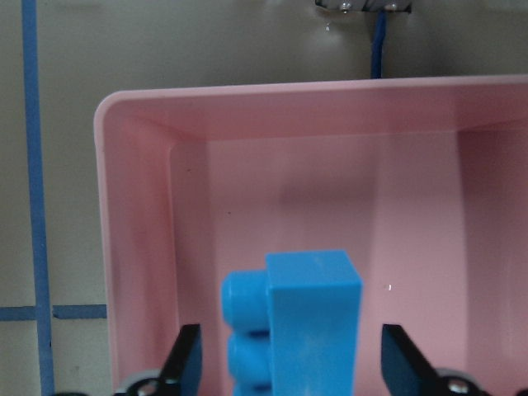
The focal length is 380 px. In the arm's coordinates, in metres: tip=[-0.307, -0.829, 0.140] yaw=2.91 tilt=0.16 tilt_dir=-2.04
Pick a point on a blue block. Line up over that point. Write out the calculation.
Blue block: at (292, 313)
Where the gripper would land: (291, 322)
Offset right in the image ≈ 0.000 m
Offset up in the image ≈ 0.004 m
Image right, in the arm's axes = (cos(yaw), sin(yaw)) = (cos(2.91), sin(2.91)) = (-0.973, 0.230)
Image up, in the arm's axes = (-sin(yaw), cos(yaw)) = (-0.230, -0.973)
Move = offset right × image right + offset up × image up = 0.000 × (-0.973, 0.230) + 0.004 × (-0.230, -0.973) = (-0.001, -0.004) m
Target = tip + move = (-0.307, -0.829) + (-0.001, -0.004) = (-0.308, -0.833) m
Distance to move = √((-0.001)² + (-0.004)²) = 0.004 m
Lined up already (within 0.02 m)? 0.004 < 0.02, so yes
